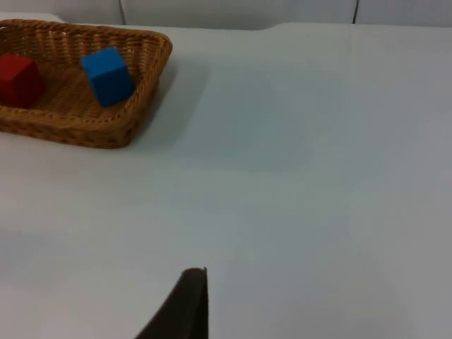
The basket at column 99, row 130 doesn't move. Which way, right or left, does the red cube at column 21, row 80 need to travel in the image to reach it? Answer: right
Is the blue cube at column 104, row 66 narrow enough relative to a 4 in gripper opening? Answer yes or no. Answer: Yes.
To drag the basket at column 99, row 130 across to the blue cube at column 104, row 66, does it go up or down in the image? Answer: up
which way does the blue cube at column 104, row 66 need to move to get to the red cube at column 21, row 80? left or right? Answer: left
